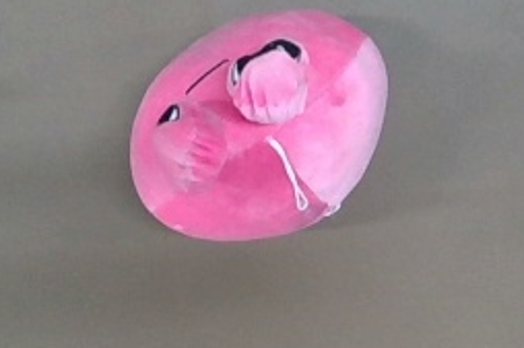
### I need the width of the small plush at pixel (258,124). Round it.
around 16 centimeters

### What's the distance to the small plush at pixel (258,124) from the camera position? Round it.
around 47 centimeters

